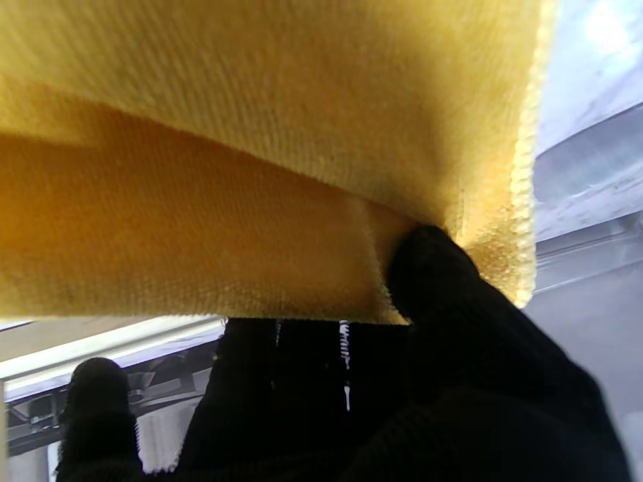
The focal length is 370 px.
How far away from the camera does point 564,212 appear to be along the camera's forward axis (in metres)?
0.417

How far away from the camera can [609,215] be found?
0.586m

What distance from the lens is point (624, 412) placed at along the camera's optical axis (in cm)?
51.9

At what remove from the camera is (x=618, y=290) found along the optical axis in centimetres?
62.3

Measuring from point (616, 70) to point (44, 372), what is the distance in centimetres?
31.4

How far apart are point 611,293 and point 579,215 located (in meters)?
0.228

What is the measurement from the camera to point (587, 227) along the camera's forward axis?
66.7cm

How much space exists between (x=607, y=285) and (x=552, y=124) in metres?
0.586

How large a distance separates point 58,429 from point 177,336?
0.246 metres

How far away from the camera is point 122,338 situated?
196 mm

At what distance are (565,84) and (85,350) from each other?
0.254 meters

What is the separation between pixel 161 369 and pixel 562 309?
57.3 centimetres

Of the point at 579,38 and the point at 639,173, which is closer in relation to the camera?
the point at 579,38

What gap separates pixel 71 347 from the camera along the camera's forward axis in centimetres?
17.6

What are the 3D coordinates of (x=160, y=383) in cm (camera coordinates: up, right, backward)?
(-15.9, -18.0, -39.4)

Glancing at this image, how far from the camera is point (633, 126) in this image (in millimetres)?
194

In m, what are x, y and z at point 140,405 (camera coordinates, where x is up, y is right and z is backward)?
(-0.178, -0.196, -0.381)

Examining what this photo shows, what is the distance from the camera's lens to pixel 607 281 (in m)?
0.624

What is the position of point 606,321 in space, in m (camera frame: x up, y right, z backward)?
(-0.124, 0.437, -0.585)
